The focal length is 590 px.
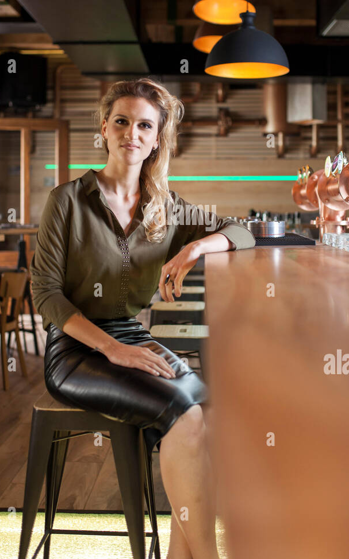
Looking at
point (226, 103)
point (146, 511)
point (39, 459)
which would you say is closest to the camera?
point (39, 459)

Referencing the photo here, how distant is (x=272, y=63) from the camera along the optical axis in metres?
3.72

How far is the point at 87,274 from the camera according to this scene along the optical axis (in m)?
2.02

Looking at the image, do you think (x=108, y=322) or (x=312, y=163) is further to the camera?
(x=312, y=163)

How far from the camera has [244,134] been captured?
9.27 m

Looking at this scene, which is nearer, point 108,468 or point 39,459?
point 39,459

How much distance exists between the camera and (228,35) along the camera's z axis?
12.1 ft

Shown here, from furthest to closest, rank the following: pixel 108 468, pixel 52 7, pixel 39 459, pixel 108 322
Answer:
1. pixel 52 7
2. pixel 108 468
3. pixel 108 322
4. pixel 39 459

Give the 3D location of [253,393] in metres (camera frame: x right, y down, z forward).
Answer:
(0.10, 0.14, 0.72)

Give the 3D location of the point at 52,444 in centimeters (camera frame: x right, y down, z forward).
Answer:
(-35, 47, 173)

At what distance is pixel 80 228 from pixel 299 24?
7.27 m

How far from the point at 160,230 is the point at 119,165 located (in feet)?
0.99

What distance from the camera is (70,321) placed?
1.83 meters

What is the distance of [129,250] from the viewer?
2.07 metres

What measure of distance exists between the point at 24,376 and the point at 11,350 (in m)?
0.96

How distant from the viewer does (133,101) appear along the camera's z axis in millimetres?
2180

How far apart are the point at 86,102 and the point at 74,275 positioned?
7.76 m

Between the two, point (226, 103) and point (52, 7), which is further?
point (226, 103)

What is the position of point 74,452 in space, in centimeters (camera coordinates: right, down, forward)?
(-55, 95, 331)

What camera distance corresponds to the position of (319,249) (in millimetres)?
2962

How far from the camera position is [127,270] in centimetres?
205

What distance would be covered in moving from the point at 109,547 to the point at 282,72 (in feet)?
10.3

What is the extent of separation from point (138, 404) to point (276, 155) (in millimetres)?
8168
